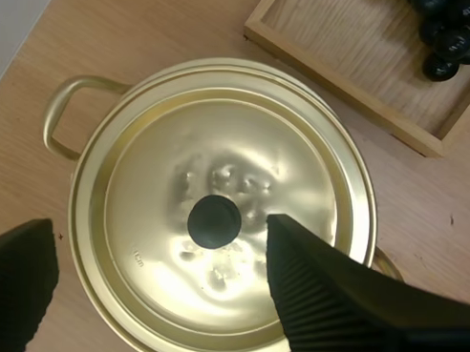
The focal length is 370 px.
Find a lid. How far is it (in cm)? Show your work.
Position in the image: (230, 133)
Endpoints: (120, 335), (314, 95)
Apparent size = √((314 - 120)² + (335 - 95)²) = 309 px
Real size ≈ 17.3 cm
Depth = focal length · real size / apparent size = 370 · 17.3 / 309 = 20.7 cm
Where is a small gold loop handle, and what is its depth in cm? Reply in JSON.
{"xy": [62, 94], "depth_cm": 20.0}
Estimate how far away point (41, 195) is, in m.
0.299
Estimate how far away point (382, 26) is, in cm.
26.1
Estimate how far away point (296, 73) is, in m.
0.273
